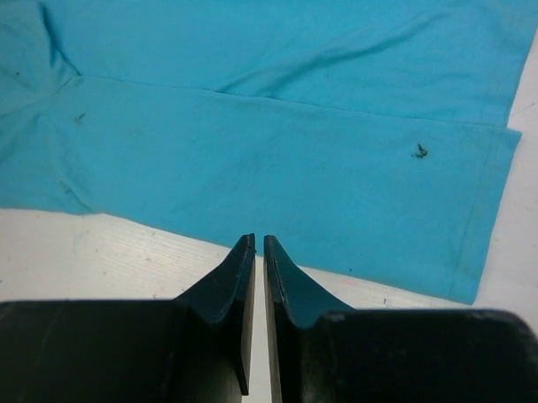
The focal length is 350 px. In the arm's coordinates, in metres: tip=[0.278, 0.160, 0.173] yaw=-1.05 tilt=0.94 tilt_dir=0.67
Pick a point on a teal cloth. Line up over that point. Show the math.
Teal cloth: pixel (328, 118)
Going straight down, the gripper lands at: (296, 231)
Error right in the image ≈ 0.028 m
Error up in the image ≈ 0.097 m
Image right, in the arm's axes = (cos(yaw), sin(yaw)) = (cos(-1.05), sin(-1.05)) = (0.498, -0.867)
Image up, in the arm's axes = (-sin(yaw), cos(yaw)) = (0.867, 0.498)
Move = error right · image right + error up · image up = 0.028 · (0.498, -0.867) + 0.097 · (0.867, 0.498) = (0.098, 0.024) m
Goal = tip + move = (0.278, 0.160) + (0.098, 0.024) = (0.376, 0.184) m
Distance to move = √(0.098² + 0.024²) = 0.101 m
Lined up before moving (within 0.02 m)? 0.101 ≥ 0.02, so no
